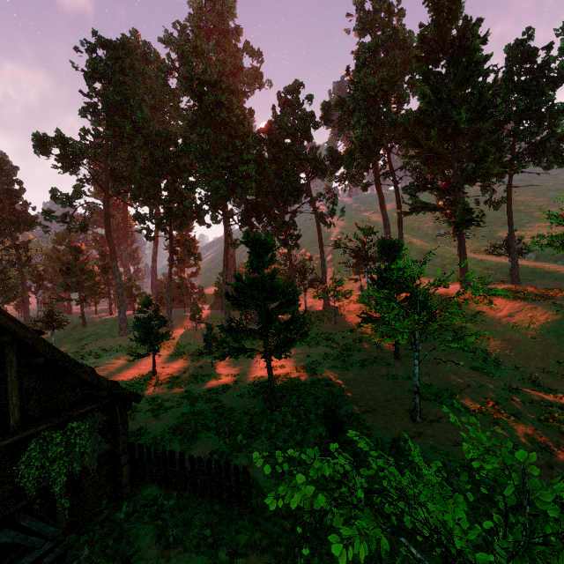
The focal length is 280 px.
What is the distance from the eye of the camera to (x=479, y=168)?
87.8ft

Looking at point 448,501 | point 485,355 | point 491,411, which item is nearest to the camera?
point 448,501

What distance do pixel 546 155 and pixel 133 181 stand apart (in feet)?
141

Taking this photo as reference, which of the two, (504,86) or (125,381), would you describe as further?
(504,86)

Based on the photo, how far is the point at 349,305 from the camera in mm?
34188

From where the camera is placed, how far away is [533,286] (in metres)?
26.8

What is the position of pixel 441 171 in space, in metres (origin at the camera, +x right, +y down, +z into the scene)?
(19.94, -13.79, 35.16)

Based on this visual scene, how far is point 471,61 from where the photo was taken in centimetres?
2697

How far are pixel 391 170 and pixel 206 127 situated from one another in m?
22.1

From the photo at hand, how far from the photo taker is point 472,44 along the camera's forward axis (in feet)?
85.8

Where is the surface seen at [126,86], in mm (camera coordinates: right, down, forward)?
(-19839, -24897, 35969)

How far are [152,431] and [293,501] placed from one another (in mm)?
13071

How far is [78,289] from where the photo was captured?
37.5 meters

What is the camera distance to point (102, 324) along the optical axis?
38406 millimetres

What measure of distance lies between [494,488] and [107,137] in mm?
45981

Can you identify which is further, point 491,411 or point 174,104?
point 174,104

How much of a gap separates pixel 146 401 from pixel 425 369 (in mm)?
17491

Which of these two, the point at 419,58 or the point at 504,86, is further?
the point at 419,58

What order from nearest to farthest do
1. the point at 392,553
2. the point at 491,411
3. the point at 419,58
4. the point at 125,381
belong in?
the point at 392,553 < the point at 491,411 < the point at 125,381 < the point at 419,58

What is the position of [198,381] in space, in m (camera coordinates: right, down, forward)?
(-5.82, 6.93, 19.70)

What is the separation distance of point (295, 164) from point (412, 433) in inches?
1298

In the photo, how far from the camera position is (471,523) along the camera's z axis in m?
7.83

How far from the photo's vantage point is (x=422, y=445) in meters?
11.3
